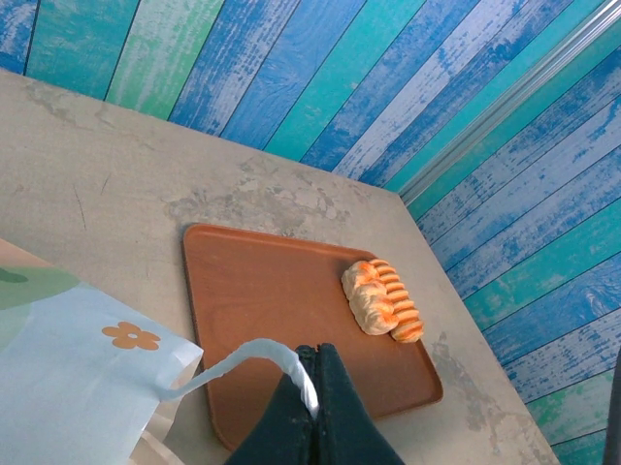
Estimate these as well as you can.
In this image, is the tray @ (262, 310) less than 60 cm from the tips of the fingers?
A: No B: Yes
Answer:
B
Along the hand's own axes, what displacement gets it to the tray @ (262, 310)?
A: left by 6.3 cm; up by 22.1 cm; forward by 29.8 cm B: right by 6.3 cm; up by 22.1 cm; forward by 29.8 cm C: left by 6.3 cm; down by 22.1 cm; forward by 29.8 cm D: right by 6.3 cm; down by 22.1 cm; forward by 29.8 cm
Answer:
C
